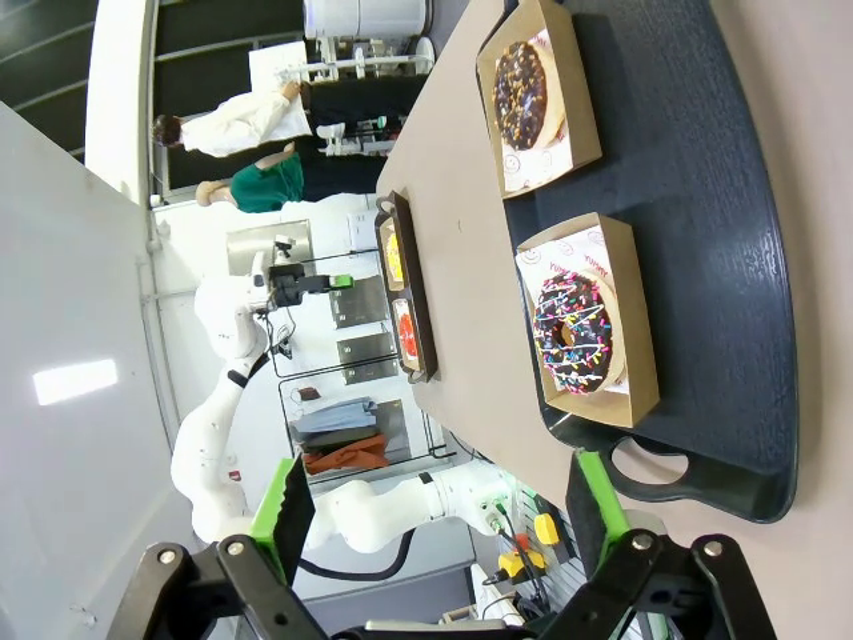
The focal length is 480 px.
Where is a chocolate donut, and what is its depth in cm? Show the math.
Pixel: (573, 330)
Opposite edges: (573, 274), (573, 392)
Apparent span = 392 - 274 = 118 px
Actual span ≈ 8.9 cm
Depth = focal length * actual span / apparent span = 480 * 8.9 / 118 = 36.2 cm
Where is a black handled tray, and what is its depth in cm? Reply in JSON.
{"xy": [680, 174], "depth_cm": 25.2}
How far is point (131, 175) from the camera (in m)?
3.651
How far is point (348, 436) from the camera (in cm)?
430.9
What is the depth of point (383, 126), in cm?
308.3
